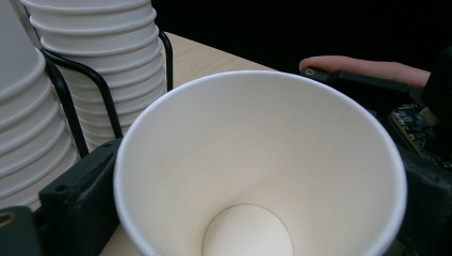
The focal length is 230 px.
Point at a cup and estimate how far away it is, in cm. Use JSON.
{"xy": [256, 176], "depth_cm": 13.4}
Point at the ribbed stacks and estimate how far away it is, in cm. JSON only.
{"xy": [101, 64], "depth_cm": 16.4}
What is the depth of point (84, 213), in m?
0.06
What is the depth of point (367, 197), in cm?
7.3
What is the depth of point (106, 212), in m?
0.07
